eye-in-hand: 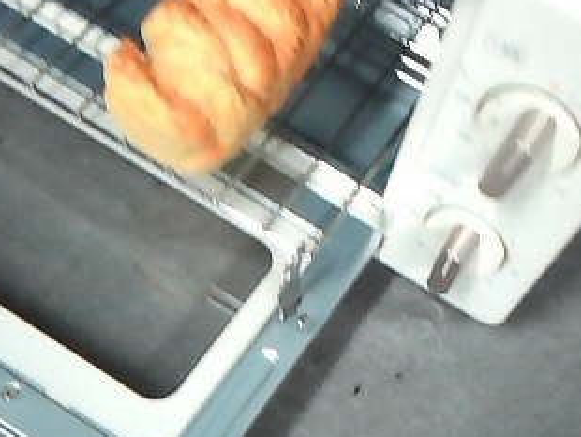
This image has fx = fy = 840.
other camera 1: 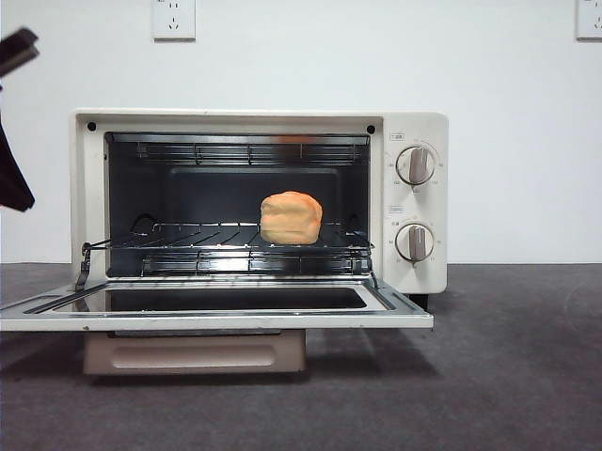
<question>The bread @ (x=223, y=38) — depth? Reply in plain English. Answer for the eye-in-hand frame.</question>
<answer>Somewhere near 32.5 centimeters.</answer>
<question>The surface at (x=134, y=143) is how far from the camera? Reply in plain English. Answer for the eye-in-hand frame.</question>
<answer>Depth: 33.1 centimeters.</answer>
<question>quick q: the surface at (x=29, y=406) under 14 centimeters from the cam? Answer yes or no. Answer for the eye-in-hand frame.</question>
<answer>No.</answer>
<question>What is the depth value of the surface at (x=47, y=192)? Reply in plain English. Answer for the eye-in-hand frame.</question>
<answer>42.6 centimeters.</answer>
